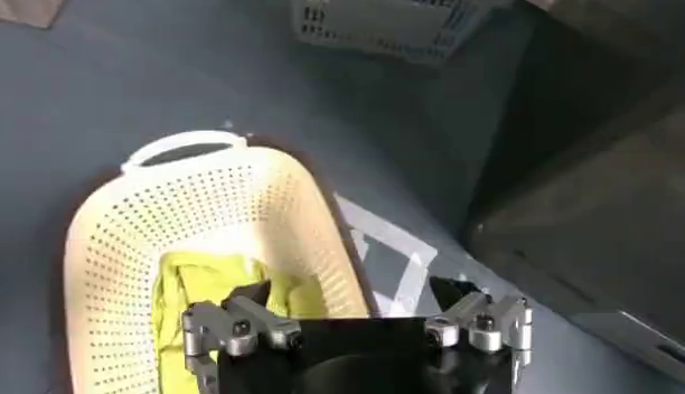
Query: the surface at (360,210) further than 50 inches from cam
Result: No.
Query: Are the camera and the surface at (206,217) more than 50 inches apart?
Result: No.
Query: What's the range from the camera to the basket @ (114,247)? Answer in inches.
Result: About 18.7 inches.
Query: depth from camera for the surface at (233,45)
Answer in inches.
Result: About 32.1 inches.
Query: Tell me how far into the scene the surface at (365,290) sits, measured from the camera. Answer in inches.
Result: About 16.0 inches.
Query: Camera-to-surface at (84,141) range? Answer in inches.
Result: About 26.2 inches.
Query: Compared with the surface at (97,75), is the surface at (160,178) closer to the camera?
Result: Yes.
